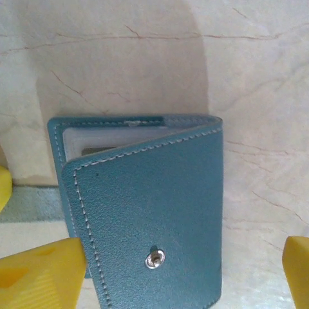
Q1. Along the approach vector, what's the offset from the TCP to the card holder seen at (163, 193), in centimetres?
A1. 1.7

